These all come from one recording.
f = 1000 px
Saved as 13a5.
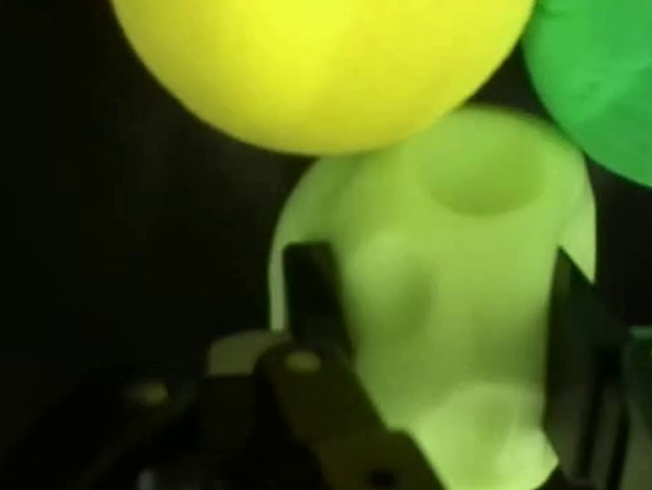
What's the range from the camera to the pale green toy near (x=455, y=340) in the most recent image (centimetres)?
14.7

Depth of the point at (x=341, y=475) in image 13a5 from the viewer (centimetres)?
9.4

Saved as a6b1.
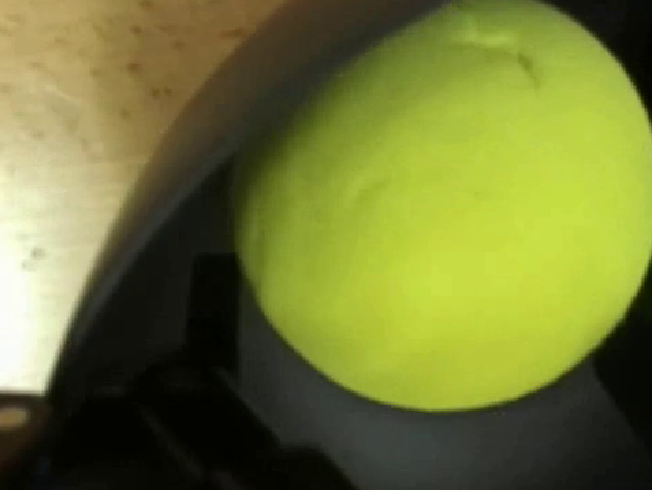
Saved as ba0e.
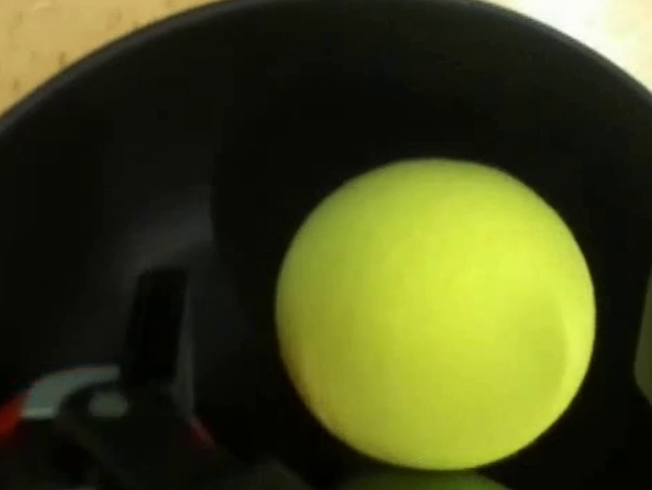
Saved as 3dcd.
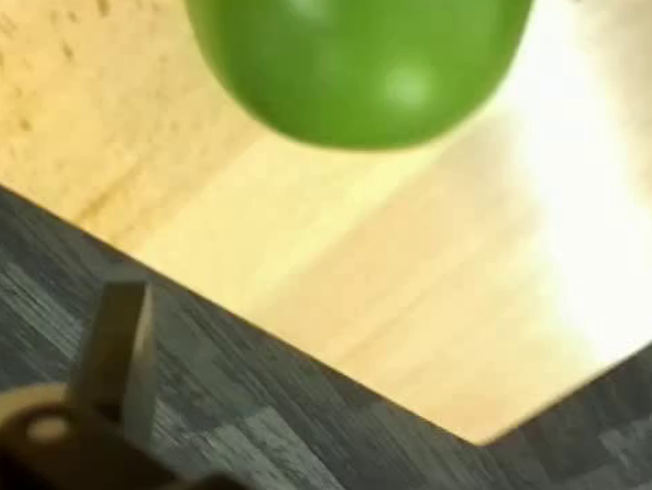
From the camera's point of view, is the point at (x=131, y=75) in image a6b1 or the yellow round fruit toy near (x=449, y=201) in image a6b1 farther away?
point at (x=131, y=75) in image a6b1

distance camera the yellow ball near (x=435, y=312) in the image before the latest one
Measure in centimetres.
17.3

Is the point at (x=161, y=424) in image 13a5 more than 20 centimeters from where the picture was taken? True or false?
false

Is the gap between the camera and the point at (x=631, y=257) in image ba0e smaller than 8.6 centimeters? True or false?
false

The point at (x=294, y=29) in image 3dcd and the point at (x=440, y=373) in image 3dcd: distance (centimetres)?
20.0

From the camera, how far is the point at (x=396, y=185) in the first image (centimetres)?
15.2

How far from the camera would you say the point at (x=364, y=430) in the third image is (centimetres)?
18.2

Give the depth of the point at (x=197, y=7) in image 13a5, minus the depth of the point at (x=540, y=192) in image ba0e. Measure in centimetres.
-6.7

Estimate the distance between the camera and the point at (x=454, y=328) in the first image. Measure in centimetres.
14.6

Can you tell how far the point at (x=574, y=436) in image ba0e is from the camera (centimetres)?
21.4

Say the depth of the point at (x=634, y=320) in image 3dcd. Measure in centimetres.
33.4

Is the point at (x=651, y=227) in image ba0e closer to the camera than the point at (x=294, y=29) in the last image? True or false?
false

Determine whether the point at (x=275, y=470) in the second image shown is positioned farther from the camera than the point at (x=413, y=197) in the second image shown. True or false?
false

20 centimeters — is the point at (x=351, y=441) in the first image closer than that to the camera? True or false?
true

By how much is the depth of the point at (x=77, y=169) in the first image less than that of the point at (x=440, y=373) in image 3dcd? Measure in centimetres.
16.5

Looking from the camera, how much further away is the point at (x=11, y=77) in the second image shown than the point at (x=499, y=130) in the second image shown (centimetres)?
3.1

